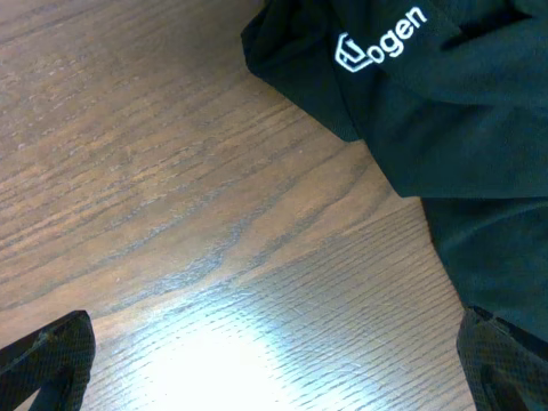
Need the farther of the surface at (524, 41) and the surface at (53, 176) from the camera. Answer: The surface at (53, 176) is further away.
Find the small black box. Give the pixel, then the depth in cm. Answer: I can't spot any small black box.
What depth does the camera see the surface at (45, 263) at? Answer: 22.9 cm or so.
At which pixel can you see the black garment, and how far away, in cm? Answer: (505, 136), 20.8 cm
